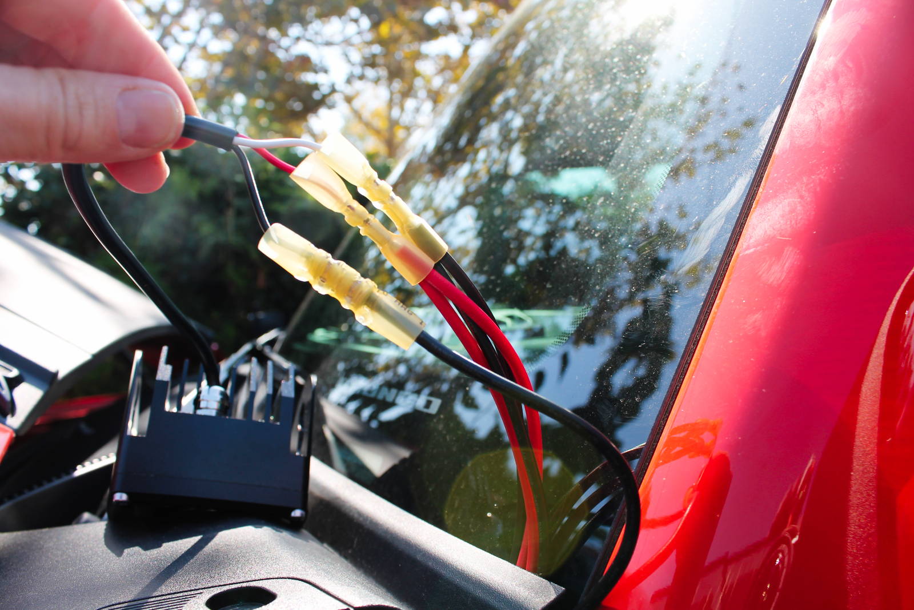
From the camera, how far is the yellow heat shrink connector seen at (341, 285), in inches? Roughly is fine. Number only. 7
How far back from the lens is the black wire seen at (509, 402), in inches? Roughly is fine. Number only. 9
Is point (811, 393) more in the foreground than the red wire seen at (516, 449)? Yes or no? yes
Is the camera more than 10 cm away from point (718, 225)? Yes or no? yes
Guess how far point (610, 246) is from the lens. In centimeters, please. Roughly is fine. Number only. 25
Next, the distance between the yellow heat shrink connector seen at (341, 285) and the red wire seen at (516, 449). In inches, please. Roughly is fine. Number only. 3
